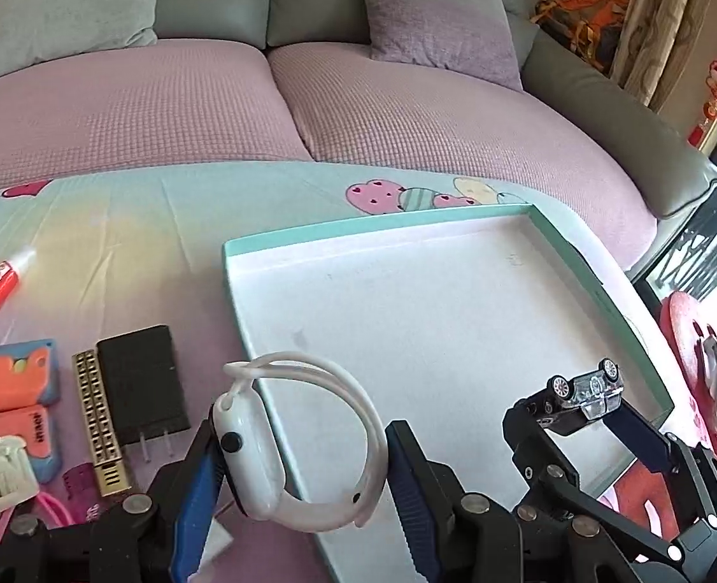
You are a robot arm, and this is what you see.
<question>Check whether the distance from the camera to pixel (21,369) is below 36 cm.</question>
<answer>yes</answer>
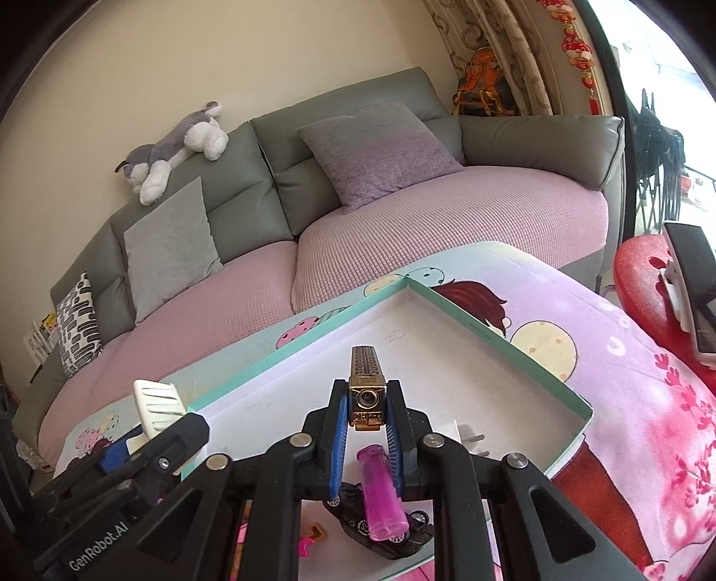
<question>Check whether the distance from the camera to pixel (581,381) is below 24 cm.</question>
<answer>yes</answer>
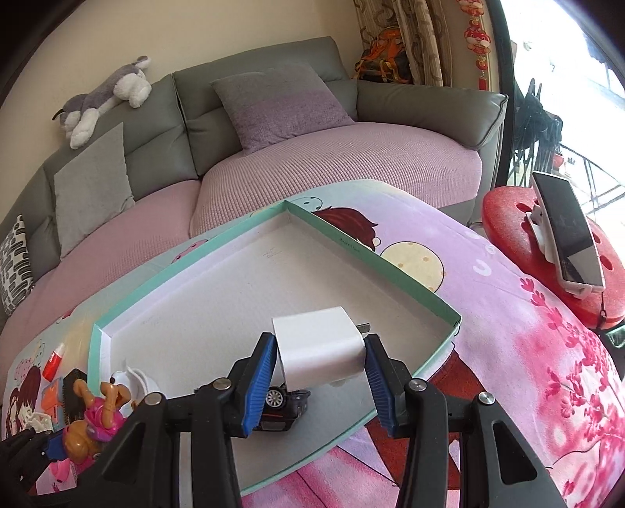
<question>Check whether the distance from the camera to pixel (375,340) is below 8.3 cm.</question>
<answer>no</answer>
